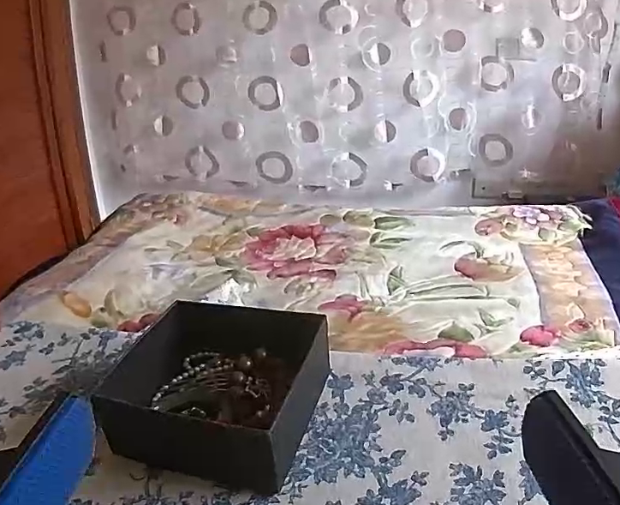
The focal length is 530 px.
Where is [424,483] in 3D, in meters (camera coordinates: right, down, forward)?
(0.070, 0.142, 0.297)

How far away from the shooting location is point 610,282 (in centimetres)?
103.3

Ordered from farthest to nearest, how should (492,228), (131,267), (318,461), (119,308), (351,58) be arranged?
(351,58), (492,228), (131,267), (119,308), (318,461)

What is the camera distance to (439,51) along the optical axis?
6.372ft

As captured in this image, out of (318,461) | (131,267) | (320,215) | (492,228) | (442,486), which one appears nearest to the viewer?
(442,486)

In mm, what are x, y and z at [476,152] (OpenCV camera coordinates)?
(688, -414, 2081)

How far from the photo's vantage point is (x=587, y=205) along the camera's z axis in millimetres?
1380

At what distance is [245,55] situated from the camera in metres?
2.070

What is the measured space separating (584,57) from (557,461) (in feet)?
7.155

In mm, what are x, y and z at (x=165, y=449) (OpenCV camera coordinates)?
(-91, 124, 307)

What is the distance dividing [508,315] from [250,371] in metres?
0.720

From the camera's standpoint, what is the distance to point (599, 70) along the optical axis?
1.819m

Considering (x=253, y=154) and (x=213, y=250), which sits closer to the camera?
(x=213, y=250)

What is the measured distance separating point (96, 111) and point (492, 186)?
1.812 meters

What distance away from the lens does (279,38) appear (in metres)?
2.018

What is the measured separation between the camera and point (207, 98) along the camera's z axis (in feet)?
7.121

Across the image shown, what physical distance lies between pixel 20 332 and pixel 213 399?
263mm

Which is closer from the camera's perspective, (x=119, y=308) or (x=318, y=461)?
(x=318, y=461)

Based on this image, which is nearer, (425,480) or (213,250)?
(425,480)

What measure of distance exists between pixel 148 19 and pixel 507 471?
225.6 centimetres

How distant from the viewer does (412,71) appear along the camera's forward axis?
1.994 meters

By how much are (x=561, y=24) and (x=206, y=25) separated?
1450 mm

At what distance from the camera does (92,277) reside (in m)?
1.099
